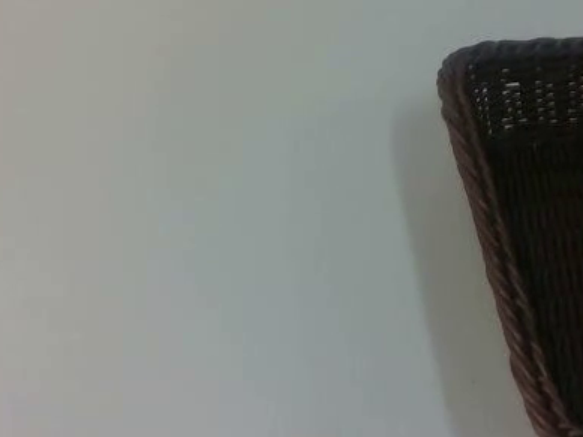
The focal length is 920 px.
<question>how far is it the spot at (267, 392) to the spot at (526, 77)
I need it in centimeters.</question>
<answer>25.7 cm</answer>
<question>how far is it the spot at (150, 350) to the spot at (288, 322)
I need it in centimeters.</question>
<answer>7.4 cm</answer>
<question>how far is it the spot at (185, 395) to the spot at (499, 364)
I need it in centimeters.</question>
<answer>16.5 cm</answer>
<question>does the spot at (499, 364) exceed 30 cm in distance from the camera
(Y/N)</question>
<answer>Y</answer>
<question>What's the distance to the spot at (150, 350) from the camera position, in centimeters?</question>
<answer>49.2 cm</answer>
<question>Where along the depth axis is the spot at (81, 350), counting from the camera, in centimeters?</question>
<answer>49.3 cm</answer>
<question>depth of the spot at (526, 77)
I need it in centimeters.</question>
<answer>56.7 cm</answer>
